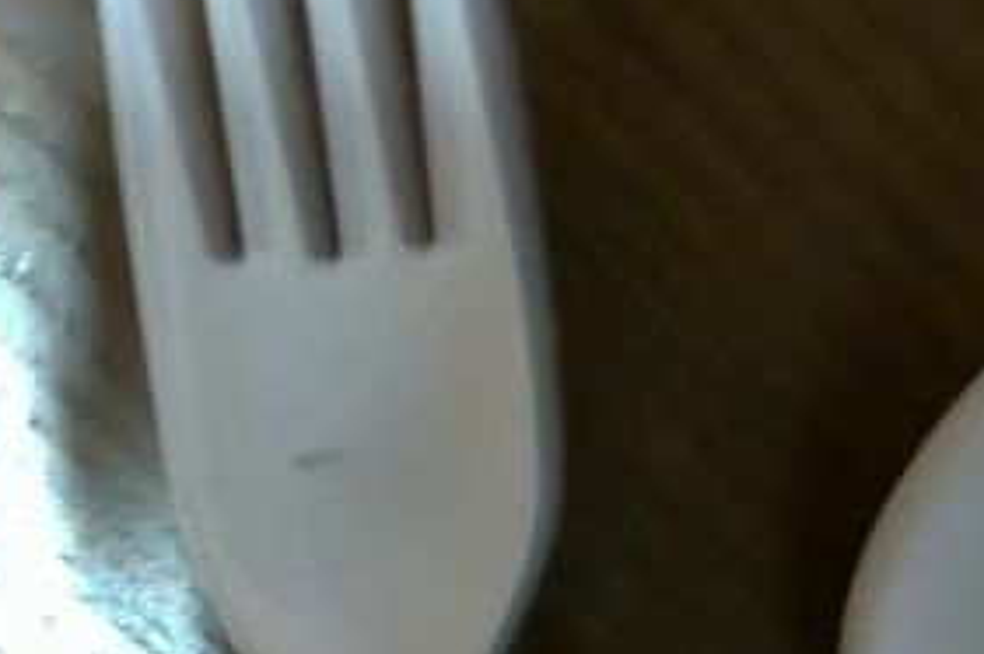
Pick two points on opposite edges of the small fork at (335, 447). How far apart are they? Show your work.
True span ≈ 2.6 cm
Edges: (169, 471), (554, 416)
Span in pixels = sqrt((554 - 169)^2 + (471 - 416)^2) = 389 px
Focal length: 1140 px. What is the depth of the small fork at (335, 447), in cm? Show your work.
Distance from the camera = focal length * true span / span in pixels = 1140 * 2.6 / 389 = 7.6 cm
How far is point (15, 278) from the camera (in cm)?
7.8
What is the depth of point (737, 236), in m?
0.077
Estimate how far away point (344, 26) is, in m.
0.067
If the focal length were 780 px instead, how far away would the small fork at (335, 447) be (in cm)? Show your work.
Distance from the camera = focal length * true span / span in pixels = 780 * 2.6 / 389 = 5.2 cm
